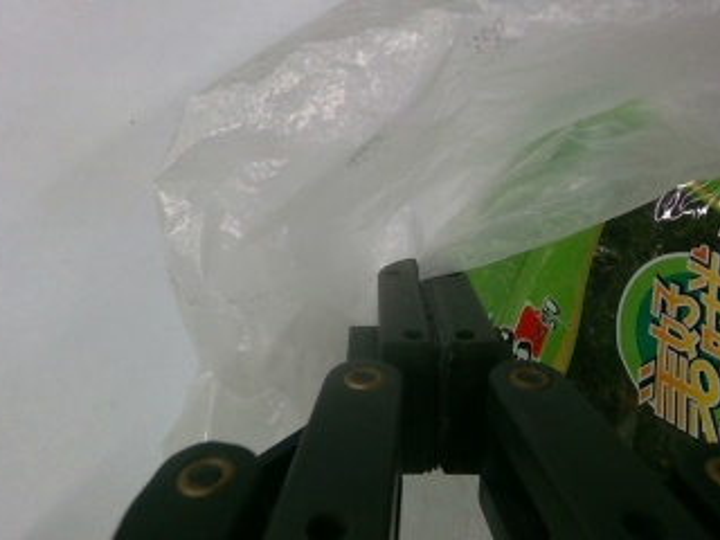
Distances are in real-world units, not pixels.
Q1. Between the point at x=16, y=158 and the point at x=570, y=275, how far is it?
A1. 16.6 centimeters

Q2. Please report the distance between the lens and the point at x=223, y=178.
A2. 14.6 centimeters

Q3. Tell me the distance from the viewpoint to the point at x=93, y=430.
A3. 13.5 centimeters

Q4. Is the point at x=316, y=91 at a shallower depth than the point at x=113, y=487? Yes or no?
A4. no

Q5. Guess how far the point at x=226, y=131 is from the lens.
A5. 15.2 centimeters

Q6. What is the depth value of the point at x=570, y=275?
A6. 13.3 centimeters

